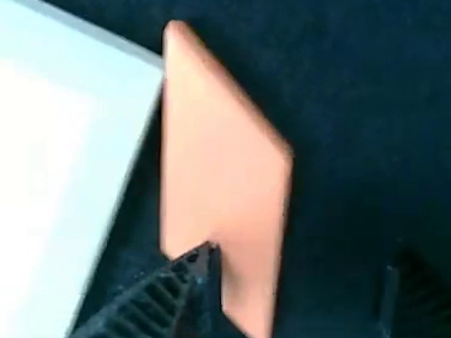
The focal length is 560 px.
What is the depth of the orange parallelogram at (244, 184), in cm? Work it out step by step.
Physical size ≈ 3.0 cm
Endpoints: (160, 182), (290, 186)
Apparent size = √((290 - 160)² + (186 - 182)²) = 130 px
Distance = focal length · physical size / apparent size = 560 · 3.0 / 130 = 12.9 cm
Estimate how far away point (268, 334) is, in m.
0.140
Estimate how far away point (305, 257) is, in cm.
13.2
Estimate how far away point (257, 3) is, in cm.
10.9
